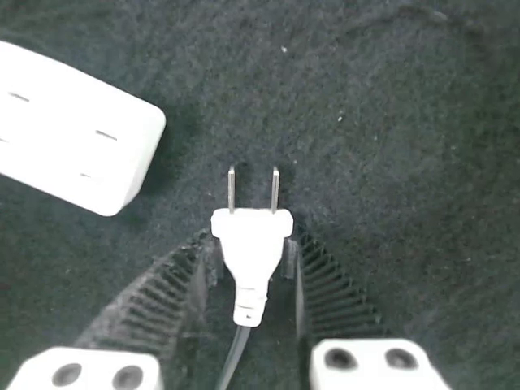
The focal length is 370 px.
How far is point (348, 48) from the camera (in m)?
0.101
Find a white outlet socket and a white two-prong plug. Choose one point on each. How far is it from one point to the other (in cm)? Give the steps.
White outlet socket: at (75, 162), depth ≈ 9.4 cm
White two-prong plug: at (249, 241), depth ≈ 11.3 cm
Offset across the image ≈ 4.9 cm
Depth offset = 11.3 - 9.4 = 1.9 cm
Distance = √(offset across the image² + depth offset²) = √(4.9² + 1.9²) = 5.3 cm
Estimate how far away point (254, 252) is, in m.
0.113
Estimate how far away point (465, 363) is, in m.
0.134
